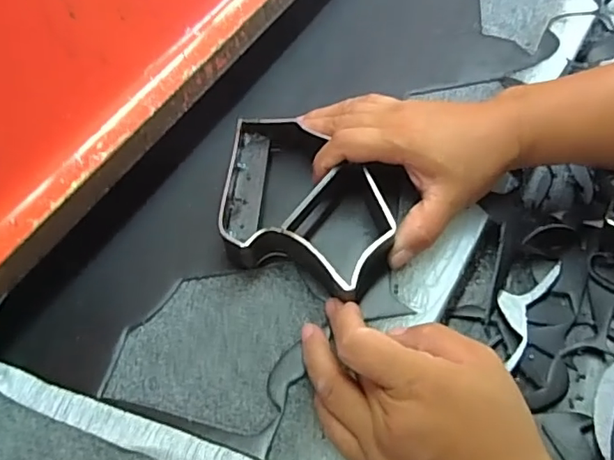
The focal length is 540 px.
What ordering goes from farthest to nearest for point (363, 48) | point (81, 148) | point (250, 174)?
point (363, 48) > point (250, 174) > point (81, 148)

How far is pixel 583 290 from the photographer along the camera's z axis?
377mm

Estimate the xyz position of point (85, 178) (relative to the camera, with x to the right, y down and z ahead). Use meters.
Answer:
(-0.139, -0.033, 0.339)

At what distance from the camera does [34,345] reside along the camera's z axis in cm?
34.9

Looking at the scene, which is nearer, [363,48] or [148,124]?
[148,124]

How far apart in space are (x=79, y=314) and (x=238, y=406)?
0.413 feet

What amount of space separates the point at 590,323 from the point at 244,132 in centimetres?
27.4

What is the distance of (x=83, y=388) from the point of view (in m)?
0.337

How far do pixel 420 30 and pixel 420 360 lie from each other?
0.325m

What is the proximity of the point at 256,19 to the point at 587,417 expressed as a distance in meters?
0.355

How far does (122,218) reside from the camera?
39.8cm

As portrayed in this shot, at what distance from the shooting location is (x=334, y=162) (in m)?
0.366

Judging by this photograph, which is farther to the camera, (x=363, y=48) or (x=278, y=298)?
(x=363, y=48)

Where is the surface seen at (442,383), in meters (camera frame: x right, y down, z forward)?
(0.066, 0.074, 0.269)

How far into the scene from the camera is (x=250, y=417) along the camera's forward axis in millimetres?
320

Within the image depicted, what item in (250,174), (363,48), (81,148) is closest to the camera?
(81,148)

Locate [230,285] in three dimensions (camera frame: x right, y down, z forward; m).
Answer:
(-0.051, 0.037, 0.366)

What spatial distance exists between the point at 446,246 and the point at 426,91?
146 millimetres

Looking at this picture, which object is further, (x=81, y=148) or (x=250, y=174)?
(x=250, y=174)

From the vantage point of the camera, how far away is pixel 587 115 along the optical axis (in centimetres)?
34.4

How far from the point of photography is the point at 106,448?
316 millimetres

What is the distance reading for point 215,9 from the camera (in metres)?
0.403

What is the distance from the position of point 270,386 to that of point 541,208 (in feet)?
0.823
